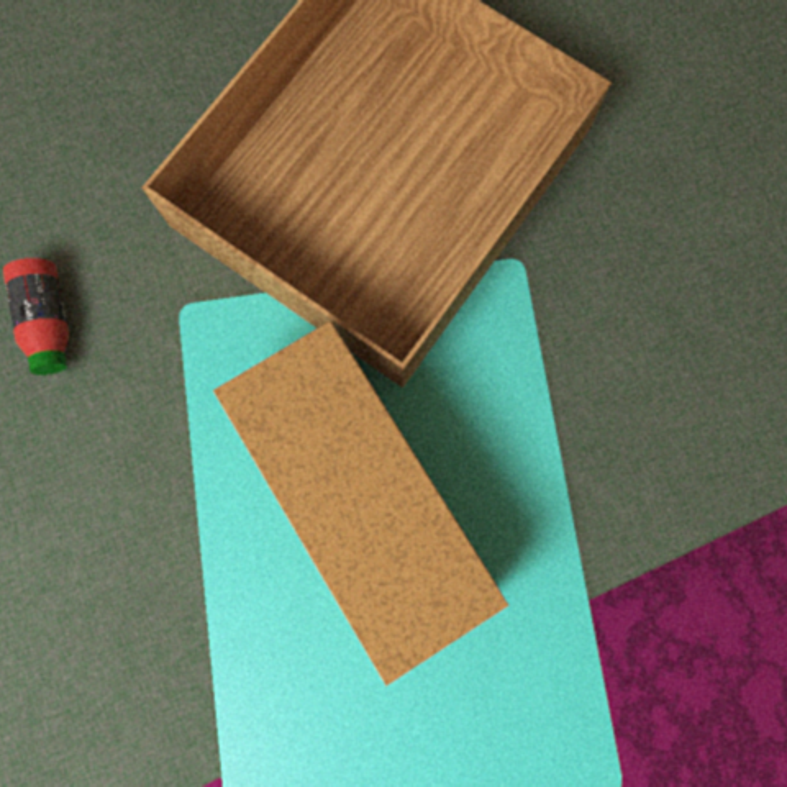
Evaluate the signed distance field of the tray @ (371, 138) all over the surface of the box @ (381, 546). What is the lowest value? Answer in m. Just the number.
0.006
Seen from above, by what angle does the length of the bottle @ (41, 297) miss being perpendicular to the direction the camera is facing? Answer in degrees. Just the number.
75
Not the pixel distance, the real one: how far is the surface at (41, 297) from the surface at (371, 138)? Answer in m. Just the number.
0.337
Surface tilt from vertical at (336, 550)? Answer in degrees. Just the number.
90
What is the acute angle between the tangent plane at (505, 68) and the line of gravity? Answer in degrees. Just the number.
1
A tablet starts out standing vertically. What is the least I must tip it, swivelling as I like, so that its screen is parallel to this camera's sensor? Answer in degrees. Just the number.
79
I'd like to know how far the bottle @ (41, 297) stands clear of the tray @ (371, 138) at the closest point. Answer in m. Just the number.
0.107
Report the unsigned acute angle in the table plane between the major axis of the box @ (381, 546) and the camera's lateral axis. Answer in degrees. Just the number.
58
